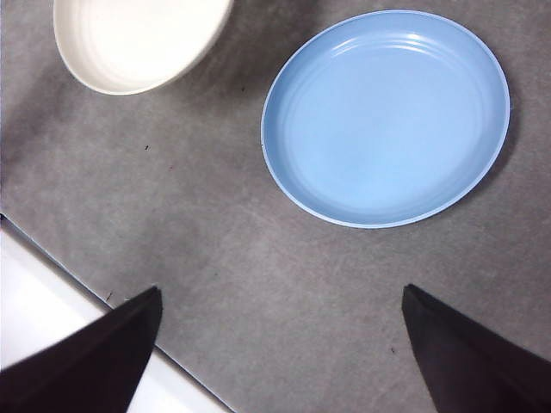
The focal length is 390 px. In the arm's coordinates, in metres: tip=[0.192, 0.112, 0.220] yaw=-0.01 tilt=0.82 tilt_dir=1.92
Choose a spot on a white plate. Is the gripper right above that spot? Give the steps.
White plate: at (133, 39)
Going straight down, the gripper lands at: (372, 335)
Offset right in the picture: about -0.200 m
Offset up in the picture: about 0.275 m
Picture right, in the arm's axes = (cos(yaw), sin(yaw)) = (cos(-0.01), sin(-0.01)) = (1.000, -0.010)
Picture up, in the arm's axes = (-sin(yaw), cos(yaw)) = (0.010, 1.000)
Move = offset right * picture right + offset up * picture up = -0.200 * (1.000, -0.010) + 0.275 * (0.010, 1.000) = (-0.197, 0.277) m
New position = tip + move = (0.192, 0.112) + (-0.197, 0.277) = (-0.005, 0.389) m
Length of the move = sqrt((-0.197)^2 + 0.277^2) = 0.340 m
Lined up (within 0.02 m)? 0.340 >= 0.02, so no
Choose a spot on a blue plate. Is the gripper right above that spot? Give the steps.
Blue plate: at (386, 116)
Going straight down, the gripper lands at: (372, 335)
Offset right in the picture: about 0.027 m
Offset up in the picture: about 0.181 m
Picture right, in the arm's axes = (cos(yaw), sin(yaw)) = (cos(-0.01), sin(-0.01)) = (1.000, -0.010)
Picture up, in the arm's axes = (-sin(yaw), cos(yaw)) = (0.010, 1.000)
Move = offset right * picture right + offset up * picture up = 0.027 * (1.000, -0.010) + 0.181 * (0.010, 1.000) = (0.029, 0.181) m
New position = tip + move = (0.192, 0.112) + (0.029, 0.181) = (0.221, 0.293) m
Length of the move = sqrt(0.029^2 + 0.181^2) = 0.183 m
Lined up (within 0.02 m)? 0.183 >= 0.02, so no
